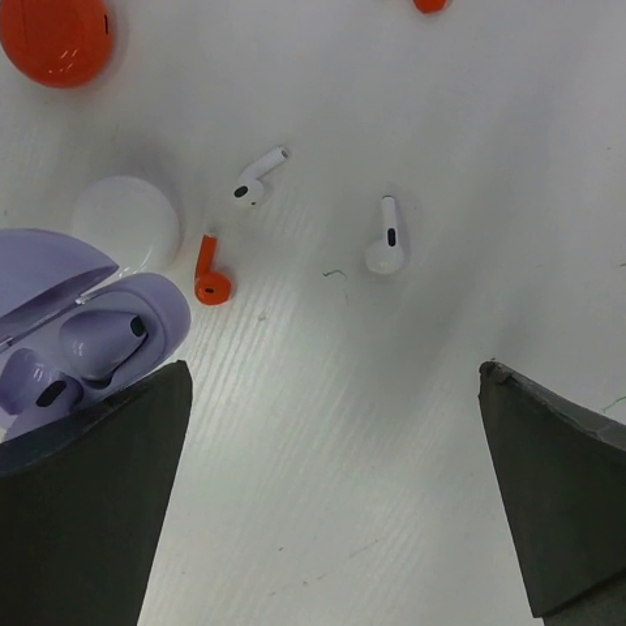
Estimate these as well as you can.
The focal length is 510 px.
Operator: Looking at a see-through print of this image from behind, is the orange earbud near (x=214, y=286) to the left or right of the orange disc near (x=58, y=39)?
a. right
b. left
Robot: b. left
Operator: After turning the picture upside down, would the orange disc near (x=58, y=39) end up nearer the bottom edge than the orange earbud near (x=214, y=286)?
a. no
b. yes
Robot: b. yes
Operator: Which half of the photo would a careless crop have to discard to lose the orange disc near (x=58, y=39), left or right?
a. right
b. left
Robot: b. left
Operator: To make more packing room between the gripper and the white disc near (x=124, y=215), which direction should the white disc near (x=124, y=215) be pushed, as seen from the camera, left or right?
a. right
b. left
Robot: b. left
